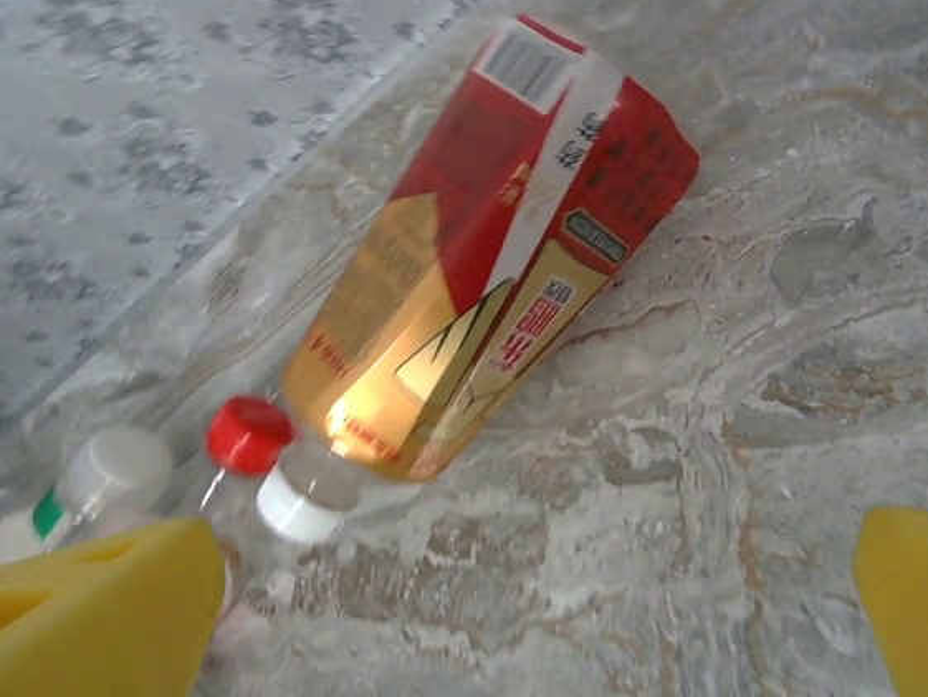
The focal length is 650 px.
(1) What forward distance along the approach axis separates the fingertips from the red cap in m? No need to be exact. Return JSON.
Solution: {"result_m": 0.12}
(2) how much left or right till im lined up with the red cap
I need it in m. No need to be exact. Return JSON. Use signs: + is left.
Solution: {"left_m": 0.10}
